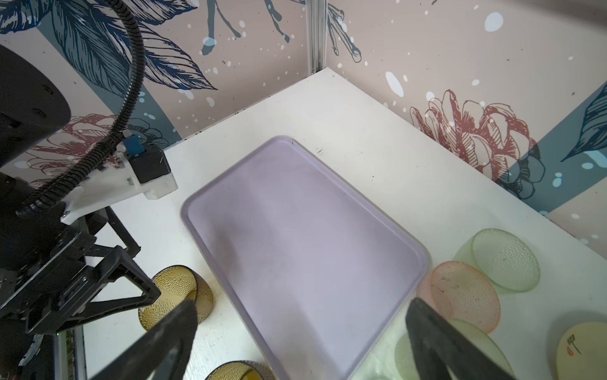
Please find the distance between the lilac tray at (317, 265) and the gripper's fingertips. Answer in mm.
263 mm
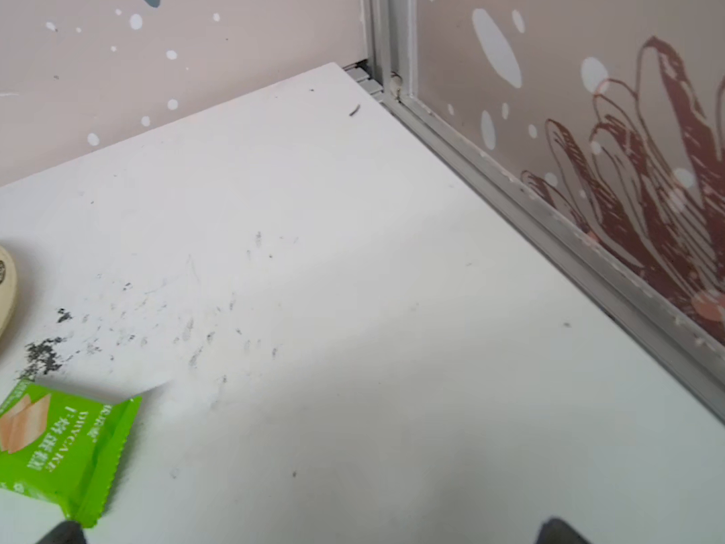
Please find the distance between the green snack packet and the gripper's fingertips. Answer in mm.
161 mm
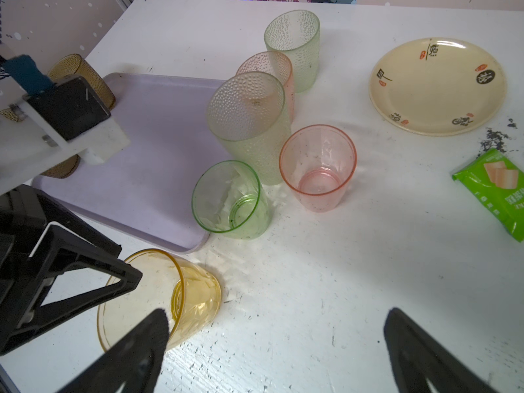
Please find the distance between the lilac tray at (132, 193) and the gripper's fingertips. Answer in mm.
344 mm
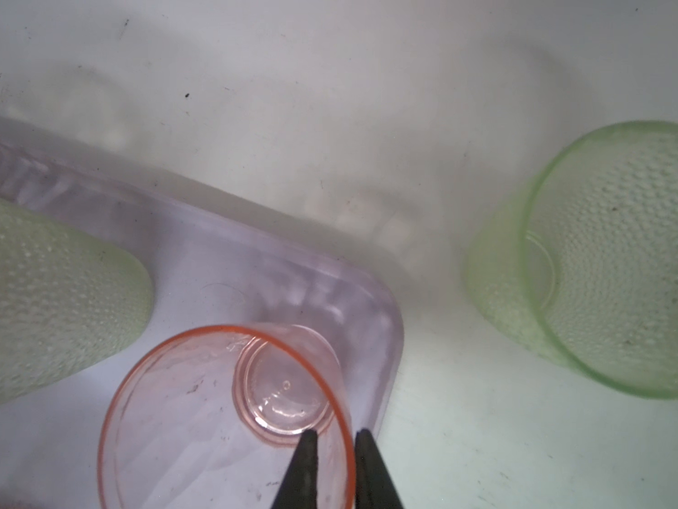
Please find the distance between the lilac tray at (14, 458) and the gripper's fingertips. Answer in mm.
195 mm
